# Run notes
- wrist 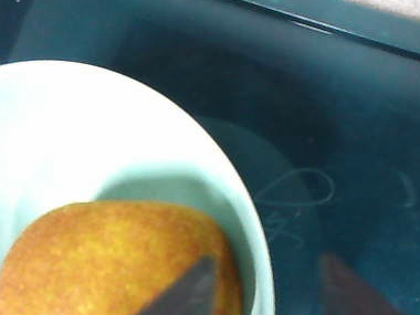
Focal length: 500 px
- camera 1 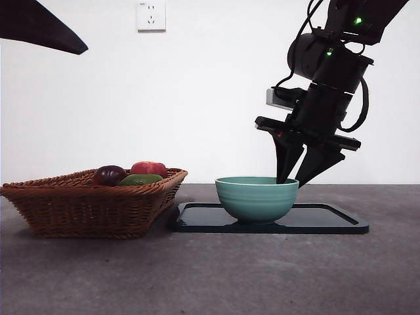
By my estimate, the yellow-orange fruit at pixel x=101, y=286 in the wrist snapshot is 13.3 centimeters from the camera.
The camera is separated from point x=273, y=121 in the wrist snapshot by 17.0 centimeters.
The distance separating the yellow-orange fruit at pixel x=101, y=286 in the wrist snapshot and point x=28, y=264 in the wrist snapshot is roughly 2.5 centimeters.
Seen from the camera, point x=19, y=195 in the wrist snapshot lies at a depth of 17.7 centimeters.
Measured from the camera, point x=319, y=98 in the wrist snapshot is 16.6 centimeters away.
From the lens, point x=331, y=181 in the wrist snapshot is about 16.3 centimeters away.
